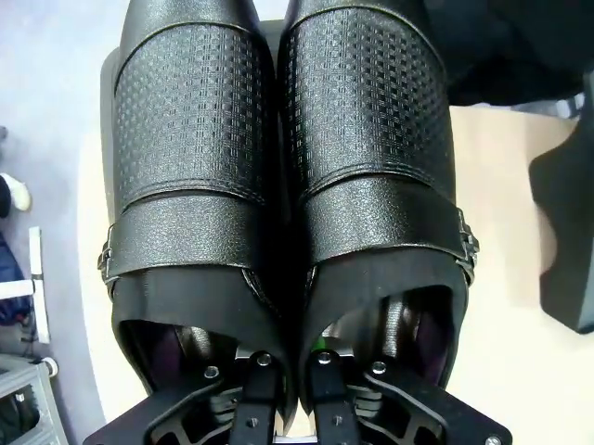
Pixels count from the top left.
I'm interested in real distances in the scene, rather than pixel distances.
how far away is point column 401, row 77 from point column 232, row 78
Around 67 mm

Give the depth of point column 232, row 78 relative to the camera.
Around 122 mm

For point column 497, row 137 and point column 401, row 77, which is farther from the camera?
Point column 497, row 137

